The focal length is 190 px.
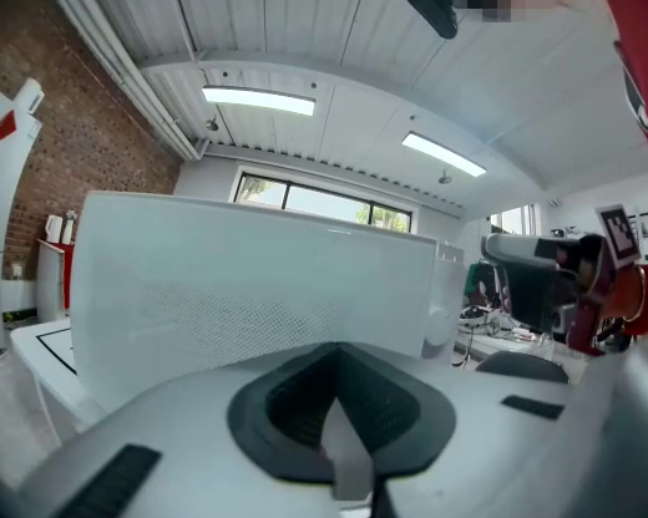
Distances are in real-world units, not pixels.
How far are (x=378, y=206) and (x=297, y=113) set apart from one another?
2149mm

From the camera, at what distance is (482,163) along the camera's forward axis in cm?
199.7

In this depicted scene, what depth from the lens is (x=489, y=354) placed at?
669 millimetres

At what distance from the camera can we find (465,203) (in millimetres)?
3300

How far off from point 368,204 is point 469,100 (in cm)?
235.2

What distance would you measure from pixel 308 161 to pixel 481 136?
2483 mm

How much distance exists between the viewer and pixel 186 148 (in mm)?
2246

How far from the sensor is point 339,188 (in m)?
3.203

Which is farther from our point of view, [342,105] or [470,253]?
[470,253]

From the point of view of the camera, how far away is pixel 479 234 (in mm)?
3592

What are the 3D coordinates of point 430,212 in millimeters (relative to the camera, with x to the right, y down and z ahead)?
(2129, -937, 3383)

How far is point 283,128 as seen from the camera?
88.21 inches

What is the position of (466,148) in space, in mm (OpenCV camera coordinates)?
(1844, -1440, 1855)

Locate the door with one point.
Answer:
(258, 289)

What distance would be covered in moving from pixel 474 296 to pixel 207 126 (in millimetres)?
5343

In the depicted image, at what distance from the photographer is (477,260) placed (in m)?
3.532

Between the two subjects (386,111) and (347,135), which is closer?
(386,111)

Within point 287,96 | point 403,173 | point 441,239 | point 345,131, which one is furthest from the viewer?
point 441,239
